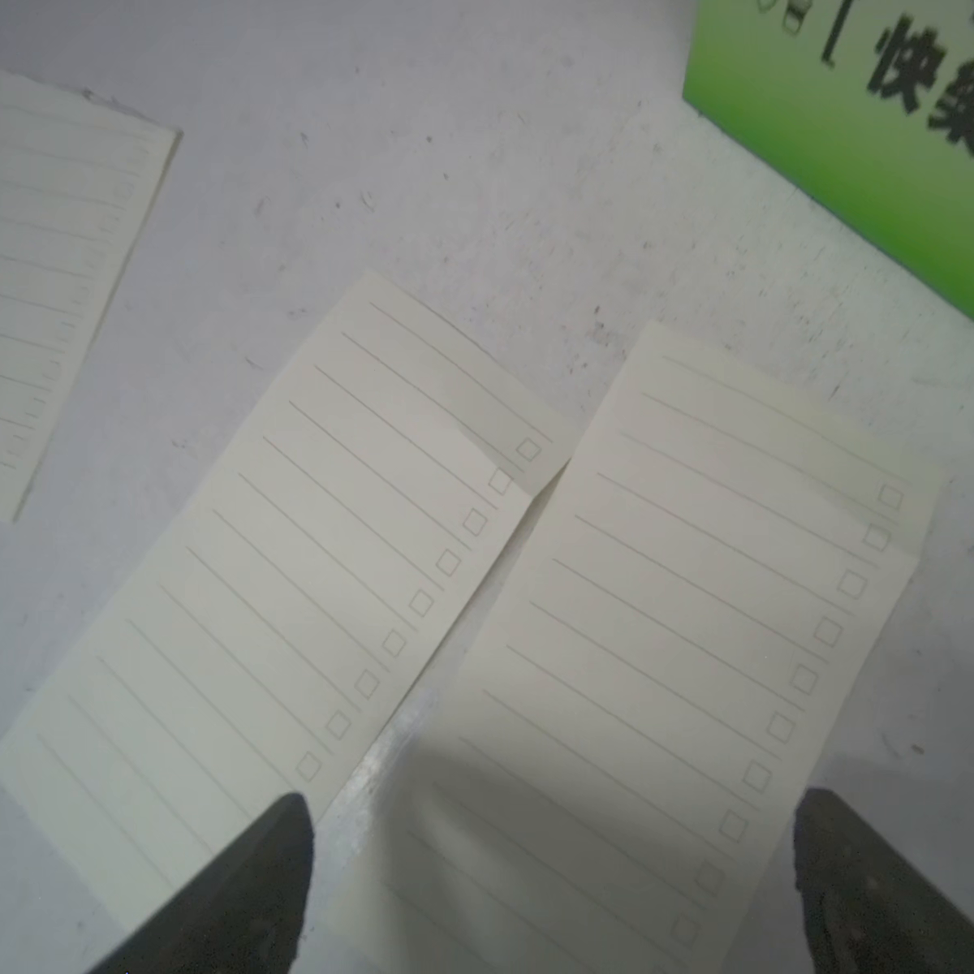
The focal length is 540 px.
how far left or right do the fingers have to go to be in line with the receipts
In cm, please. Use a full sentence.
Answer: The left/right displacement of the receipts relative to the tool tip is 5.6 cm to the left.
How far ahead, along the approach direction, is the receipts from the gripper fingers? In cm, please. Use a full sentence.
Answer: Measured along the approach axis, the fingertips are short of the receipts by 4.1 cm.
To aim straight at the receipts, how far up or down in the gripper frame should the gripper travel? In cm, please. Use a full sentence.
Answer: From the hand camera's perspective, the receipts are offset from the gripper centerline by 1.8 cm up.
